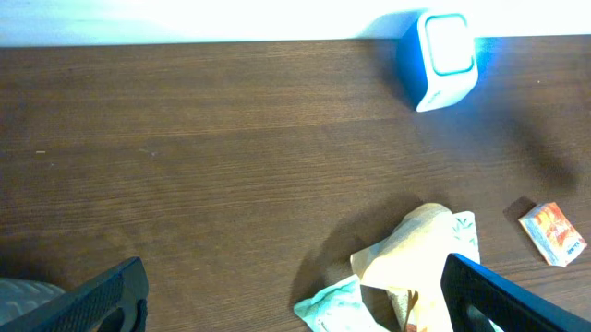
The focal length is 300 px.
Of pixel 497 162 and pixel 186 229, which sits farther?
pixel 497 162

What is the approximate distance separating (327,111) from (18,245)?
1.334 feet

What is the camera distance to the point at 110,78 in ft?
1.319

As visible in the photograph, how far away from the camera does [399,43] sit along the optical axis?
0.475 metres

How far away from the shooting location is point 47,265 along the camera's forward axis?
323 mm

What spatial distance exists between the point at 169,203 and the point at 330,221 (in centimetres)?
20.3

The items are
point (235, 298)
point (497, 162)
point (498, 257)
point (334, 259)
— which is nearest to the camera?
point (235, 298)

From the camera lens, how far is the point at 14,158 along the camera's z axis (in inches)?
13.82

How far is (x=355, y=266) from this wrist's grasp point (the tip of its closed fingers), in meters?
0.285

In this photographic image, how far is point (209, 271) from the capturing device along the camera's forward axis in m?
0.349

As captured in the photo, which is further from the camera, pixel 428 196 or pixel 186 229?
pixel 428 196

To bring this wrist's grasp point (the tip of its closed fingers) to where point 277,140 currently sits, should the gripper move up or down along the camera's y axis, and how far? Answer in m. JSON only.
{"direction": "up", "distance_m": 0.070}

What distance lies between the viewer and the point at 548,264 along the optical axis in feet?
1.406

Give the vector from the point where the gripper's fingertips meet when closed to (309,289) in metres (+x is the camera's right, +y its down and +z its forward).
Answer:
(0.017, 0.114, 0.267)

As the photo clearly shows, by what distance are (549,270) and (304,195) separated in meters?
0.371

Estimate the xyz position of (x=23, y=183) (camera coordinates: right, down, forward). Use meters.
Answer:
(-0.316, 0.020, 0.344)

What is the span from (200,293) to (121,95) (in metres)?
0.277

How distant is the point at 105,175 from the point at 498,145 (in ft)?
1.880

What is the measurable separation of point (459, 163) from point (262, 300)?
0.347 metres

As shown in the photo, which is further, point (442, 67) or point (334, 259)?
point (442, 67)

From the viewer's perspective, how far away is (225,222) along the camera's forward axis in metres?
0.369

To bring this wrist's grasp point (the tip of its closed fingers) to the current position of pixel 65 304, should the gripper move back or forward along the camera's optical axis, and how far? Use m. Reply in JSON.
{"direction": "back", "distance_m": 0.030}

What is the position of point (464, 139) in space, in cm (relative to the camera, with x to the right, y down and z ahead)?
(26.7, -4.3, 47.2)

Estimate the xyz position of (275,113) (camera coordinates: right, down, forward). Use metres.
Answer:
(-0.030, -0.076, 0.428)

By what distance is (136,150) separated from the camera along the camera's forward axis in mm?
378

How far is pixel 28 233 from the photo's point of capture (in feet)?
1.079

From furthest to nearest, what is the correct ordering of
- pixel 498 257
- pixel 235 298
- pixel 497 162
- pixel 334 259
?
pixel 497 162 → pixel 498 257 → pixel 334 259 → pixel 235 298
